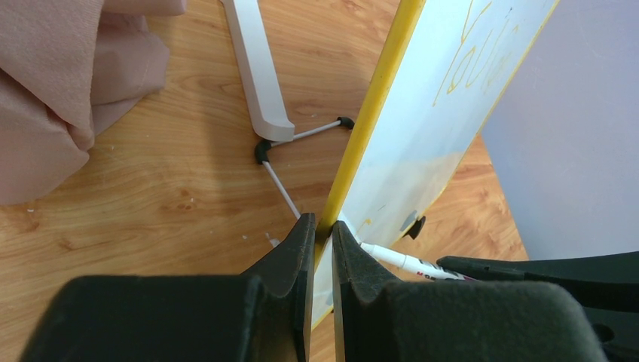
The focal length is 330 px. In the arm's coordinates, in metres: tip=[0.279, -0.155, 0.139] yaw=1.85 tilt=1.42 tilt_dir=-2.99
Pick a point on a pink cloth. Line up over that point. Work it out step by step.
Pink cloth: at (83, 79)
Going straight down, the gripper lands at: (323, 224)
Offset right in the image ≈ -0.104 m
Offset up in the image ≈ 0.035 m
Image right, in the arm's axes = (cos(yaw), sin(yaw)) = (cos(1.85), sin(1.85)) = (-0.276, 0.961)
Image up, in the arm's axes = (-sin(yaw), cos(yaw)) = (-0.961, -0.276)
Move = offset right × image right + offset up × image up = -0.104 × (-0.276, 0.961) + 0.035 × (-0.961, -0.276) = (-0.005, -0.110) m
New position = tip + move = (0.279, -0.155) + (-0.005, -0.110) = (0.274, -0.265) m
Length of the move = √((-0.005)² + (-0.110)²) = 0.110 m
Lined up already (within 0.02 m)? 0.110 ≥ 0.02, so no
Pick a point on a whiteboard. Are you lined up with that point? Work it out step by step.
Whiteboard: at (471, 37)
Going straight down, the gripper lands at: (323, 224)
Offset right in the image ≈ 0.028 m
Offset up in the image ≈ 0.082 m
Image right, in the arm's axes = (cos(yaw), sin(yaw)) = (cos(1.85), sin(1.85)) = (-0.276, 0.961)
Image up, in the arm's axes = (-sin(yaw), cos(yaw)) = (-0.961, -0.276)
Move = offset right × image right + offset up × image up = 0.028 × (-0.276, 0.961) + 0.082 × (-0.961, -0.276) = (-0.087, 0.004) m
New position = tip + move = (0.279, -0.155) + (-0.087, 0.004) = (0.192, -0.151) m
Length of the move = √((-0.087)² + 0.004²) = 0.087 m
Lined up (within 0.02 m)? 0.087 ≥ 0.02, so no
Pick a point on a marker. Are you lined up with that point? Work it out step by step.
Marker: at (418, 267)
Going straight down, the gripper lands at: (323, 224)
Offset right in the image ≈ 0.082 m
Offset up in the image ≈ -0.003 m
Image right, in the arm's axes = (cos(yaw), sin(yaw)) = (cos(1.85), sin(1.85)) = (-0.276, 0.961)
Image up, in the arm's axes = (-sin(yaw), cos(yaw)) = (-0.961, -0.276)
Move = offset right × image right + offset up × image up = 0.082 × (-0.276, 0.961) + (-0.003) × (-0.961, -0.276) = (-0.020, 0.080) m
New position = tip + move = (0.279, -0.155) + (-0.020, 0.080) = (0.259, -0.075) m
Length of the move = √((-0.020)² + 0.080²) = 0.082 m
Lined up (within 0.02 m)? 0.082 ≥ 0.02, so no
